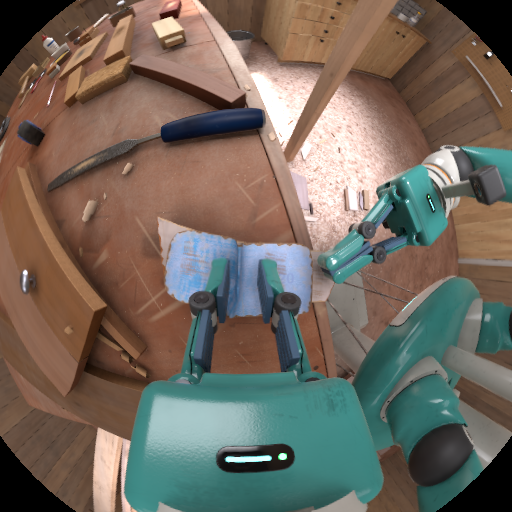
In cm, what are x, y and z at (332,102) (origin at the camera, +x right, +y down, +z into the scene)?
(63.3, -127.0, 110.4)

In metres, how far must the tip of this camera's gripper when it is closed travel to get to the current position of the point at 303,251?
0.056

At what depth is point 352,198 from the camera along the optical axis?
1.104 m

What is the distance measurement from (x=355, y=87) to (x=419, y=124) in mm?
920

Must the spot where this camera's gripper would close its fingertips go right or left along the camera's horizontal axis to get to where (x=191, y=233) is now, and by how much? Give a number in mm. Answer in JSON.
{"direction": "left", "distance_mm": 45}

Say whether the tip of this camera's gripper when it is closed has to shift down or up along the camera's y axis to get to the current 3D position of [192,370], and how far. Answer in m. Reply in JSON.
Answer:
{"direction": "down", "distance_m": 0.029}

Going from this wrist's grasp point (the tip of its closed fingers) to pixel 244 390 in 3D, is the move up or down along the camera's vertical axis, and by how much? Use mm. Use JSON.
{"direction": "down", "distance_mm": 21}

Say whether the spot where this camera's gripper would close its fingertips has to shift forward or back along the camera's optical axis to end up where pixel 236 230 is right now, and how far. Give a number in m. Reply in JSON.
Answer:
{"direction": "forward", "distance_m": 0.054}

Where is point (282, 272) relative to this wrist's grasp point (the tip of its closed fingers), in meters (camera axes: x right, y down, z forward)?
(0.031, -0.006, 0.023)

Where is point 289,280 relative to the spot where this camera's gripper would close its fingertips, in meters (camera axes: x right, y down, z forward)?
(0.037, 0.001, 0.023)

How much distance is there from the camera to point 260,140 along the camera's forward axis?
189 millimetres

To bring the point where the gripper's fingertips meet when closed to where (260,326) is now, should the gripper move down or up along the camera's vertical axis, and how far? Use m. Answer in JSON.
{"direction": "down", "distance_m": 0.056}

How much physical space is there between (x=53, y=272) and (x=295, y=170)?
1.209 meters

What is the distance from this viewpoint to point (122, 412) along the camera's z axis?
157 millimetres

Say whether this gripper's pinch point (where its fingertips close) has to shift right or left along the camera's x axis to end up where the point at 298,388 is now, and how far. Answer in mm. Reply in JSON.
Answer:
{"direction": "right", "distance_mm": 21}

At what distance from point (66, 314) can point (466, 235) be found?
269.8 centimetres

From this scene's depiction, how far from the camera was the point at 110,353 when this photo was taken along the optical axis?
0.177m

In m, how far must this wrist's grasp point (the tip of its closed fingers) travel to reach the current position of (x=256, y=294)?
0.027

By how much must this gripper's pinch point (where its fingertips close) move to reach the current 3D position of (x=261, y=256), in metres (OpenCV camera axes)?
(0.013, -0.019, 0.021)

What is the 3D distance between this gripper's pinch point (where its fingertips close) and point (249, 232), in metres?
0.070
